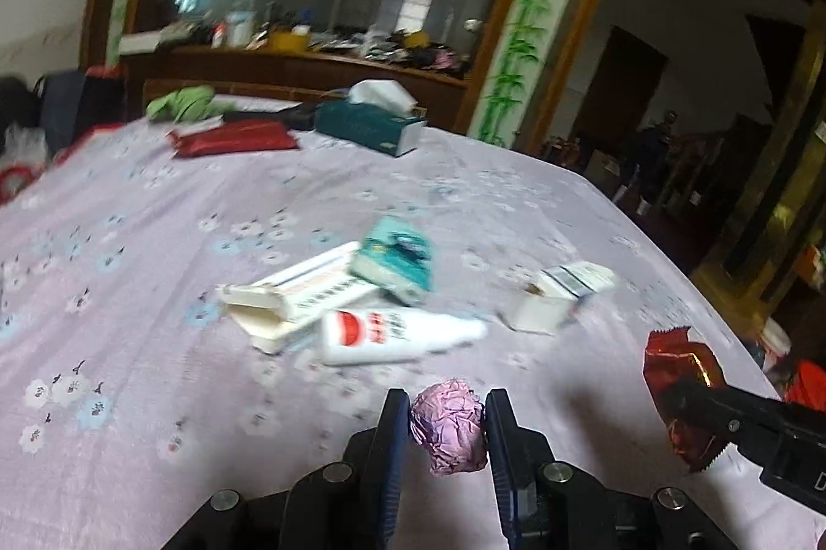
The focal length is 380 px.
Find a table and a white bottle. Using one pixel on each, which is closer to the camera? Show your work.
Table: at (144, 239), depth ≈ 22.0 cm
White bottle: at (390, 334), depth ≈ 19.5 cm
Comparison: 19.5 < 22.0
Closer to the camera: white bottle
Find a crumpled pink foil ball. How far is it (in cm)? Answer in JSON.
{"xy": [449, 425], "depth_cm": 10.6}
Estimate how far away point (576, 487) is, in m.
0.072
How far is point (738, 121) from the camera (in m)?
3.441
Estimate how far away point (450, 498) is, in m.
0.156
